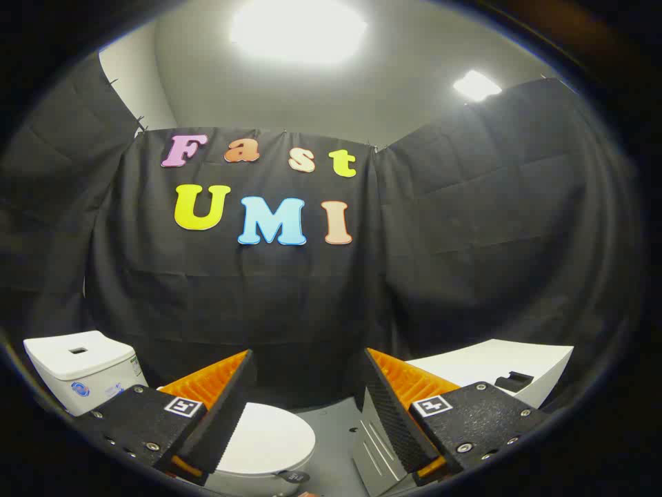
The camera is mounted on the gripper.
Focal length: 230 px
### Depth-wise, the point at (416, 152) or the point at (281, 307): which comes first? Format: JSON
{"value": "point at (281, 307)"}

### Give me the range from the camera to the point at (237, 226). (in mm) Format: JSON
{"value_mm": 1181}

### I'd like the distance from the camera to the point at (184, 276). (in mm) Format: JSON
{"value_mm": 985}

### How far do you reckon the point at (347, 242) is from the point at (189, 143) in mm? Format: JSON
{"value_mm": 1422}

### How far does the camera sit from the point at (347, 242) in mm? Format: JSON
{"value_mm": 1380}

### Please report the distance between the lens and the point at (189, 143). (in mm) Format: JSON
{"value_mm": 1251}

